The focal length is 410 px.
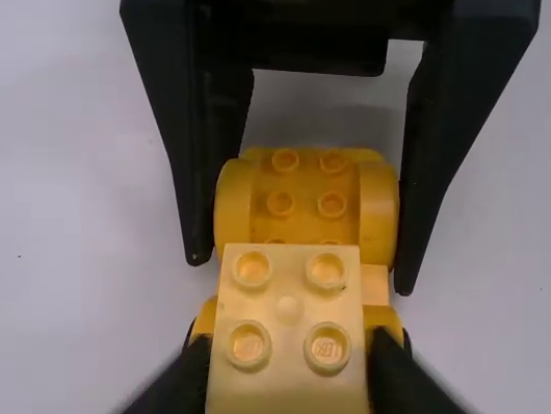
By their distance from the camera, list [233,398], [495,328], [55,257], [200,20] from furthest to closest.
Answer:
[55,257] → [495,328] → [200,20] → [233,398]

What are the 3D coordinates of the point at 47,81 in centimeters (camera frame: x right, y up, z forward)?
(-10.9, 6.0, 19.5)

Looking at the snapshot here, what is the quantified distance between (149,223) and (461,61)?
119mm

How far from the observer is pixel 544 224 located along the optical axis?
0.472 ft

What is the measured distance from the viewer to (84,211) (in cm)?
16.2

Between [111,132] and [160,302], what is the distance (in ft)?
0.27

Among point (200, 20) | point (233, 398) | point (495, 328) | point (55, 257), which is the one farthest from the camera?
point (55, 257)

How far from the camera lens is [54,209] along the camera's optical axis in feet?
0.54

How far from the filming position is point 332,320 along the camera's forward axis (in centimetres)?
9.1

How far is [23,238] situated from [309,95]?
130 millimetres

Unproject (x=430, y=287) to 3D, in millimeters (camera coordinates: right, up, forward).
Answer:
(53, -28, 137)

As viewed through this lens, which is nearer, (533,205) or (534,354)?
(534,354)

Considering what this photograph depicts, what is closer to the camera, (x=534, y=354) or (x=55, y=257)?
(x=534, y=354)

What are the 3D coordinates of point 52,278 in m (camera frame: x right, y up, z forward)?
(-0.081, -0.026, 0.150)

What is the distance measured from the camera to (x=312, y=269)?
0.10 meters

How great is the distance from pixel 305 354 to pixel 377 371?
16 millimetres

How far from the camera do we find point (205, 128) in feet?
0.38

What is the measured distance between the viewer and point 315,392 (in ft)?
0.27

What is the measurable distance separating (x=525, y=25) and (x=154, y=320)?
13.6 centimetres

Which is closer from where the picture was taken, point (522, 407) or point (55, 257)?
point (522, 407)

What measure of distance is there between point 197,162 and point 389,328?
68 mm

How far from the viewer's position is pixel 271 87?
0.18 meters

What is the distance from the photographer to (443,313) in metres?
0.13
